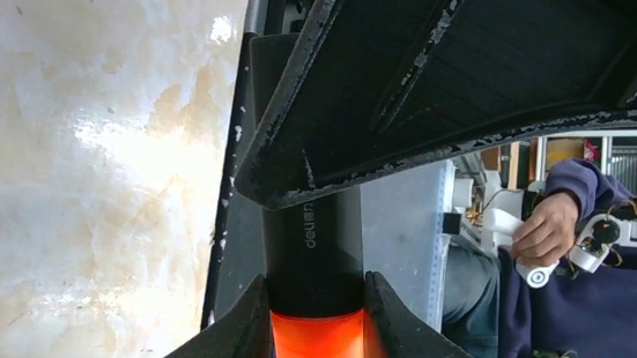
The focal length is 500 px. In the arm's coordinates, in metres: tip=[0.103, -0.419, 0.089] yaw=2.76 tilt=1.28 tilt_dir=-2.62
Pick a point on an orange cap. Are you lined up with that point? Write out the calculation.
Orange cap: pixel (318, 341)
Going straight down, the gripper lands at: (128, 269)
Offset right in the picture ≈ -0.011 m, after correcting for the viewing angle (in raw pixels, the point is right of the landing spot)
Offset up in the picture ≈ -0.014 m
Picture right, in the arm's axes = (cos(yaw), sin(yaw)) = (cos(2.76), sin(2.76)) = (-0.928, 0.372)
Picture up, in the arm's axes = (-sin(yaw), cos(yaw)) = (-0.372, -0.928)
Move = offset right × picture right + offset up × picture up = -0.011 × (-0.928, 0.372) + (-0.014) × (-0.372, -0.928) = (0.015, 0.009) m
Goal = tip + move = (0.103, -0.419) + (0.015, 0.009) = (0.118, -0.410) m
Distance to move = √(0.015² + 0.009²) = 0.017 m
Lined up (within 0.02 m)? 0.017 < 0.02, so yes
